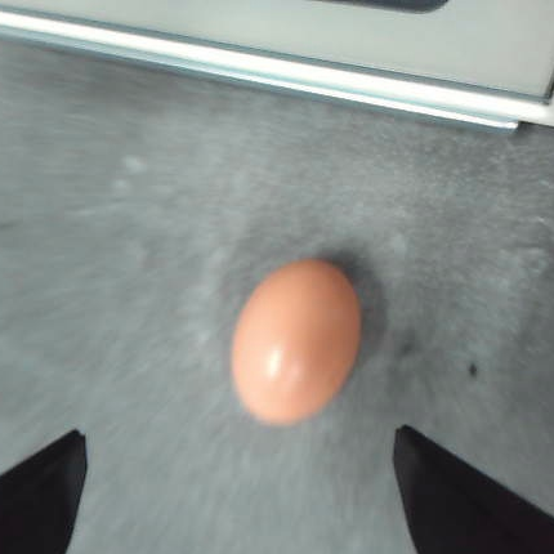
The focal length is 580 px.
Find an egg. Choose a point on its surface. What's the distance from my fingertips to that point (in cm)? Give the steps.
Where the fingertips would meet: at (244, 446), depth ≈ 12.3 cm
Egg: at (296, 340), depth ≈ 19.2 cm
Ahead = object depth - fingertip depth = 19.2 - 12.3 = 6.9 cm
Right of the fingertips ≈ 1.8 cm
Down from the fingertips ≈ -1.9 cm
Distance = √(ahead² + right² + down²) = √(6.9² + 1.8² + (-1.9)²) = 7.4 cm
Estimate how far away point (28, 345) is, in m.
0.262
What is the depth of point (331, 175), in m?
0.242
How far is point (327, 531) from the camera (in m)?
0.212
